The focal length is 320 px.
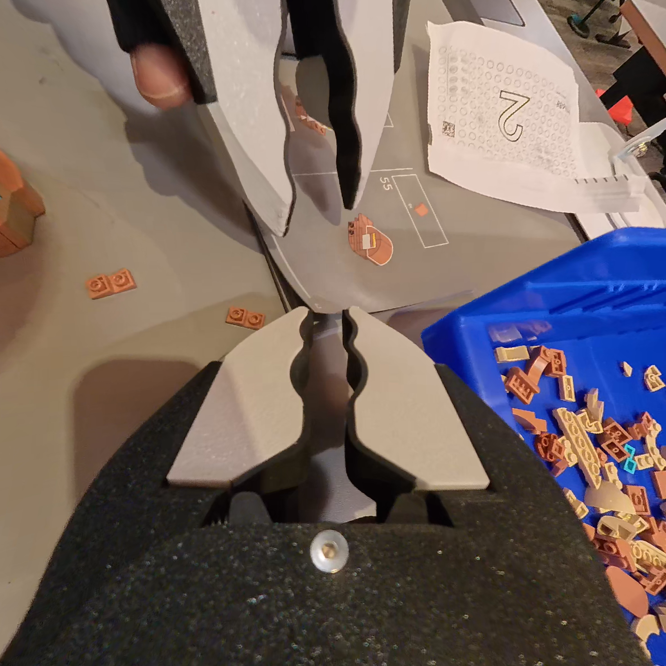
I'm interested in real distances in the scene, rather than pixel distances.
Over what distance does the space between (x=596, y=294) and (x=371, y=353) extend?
0.10 meters

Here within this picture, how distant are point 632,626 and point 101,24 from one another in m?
0.43

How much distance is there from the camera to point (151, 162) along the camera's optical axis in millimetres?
157

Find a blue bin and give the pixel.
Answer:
(562, 303)

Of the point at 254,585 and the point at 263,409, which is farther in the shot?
the point at 263,409

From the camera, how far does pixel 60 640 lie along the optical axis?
0.04 m

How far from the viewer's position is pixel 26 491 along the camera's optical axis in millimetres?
105

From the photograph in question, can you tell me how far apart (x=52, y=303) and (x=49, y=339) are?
0.58 inches

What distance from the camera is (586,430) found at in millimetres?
197

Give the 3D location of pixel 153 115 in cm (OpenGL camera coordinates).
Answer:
(-9.5, 11.5, -16.5)

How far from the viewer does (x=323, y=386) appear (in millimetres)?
153

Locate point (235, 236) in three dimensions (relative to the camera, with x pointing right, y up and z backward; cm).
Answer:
(-5.0, 4.9, -16.1)

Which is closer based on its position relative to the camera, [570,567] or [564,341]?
[570,567]

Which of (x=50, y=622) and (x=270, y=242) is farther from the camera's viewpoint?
(x=270, y=242)

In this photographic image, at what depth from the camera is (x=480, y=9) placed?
1.119 feet

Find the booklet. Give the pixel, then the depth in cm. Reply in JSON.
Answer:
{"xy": [339, 275], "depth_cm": 17.3}

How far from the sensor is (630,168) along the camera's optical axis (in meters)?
0.33

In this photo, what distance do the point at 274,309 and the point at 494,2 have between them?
0.46m

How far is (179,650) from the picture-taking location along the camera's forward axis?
3.9cm
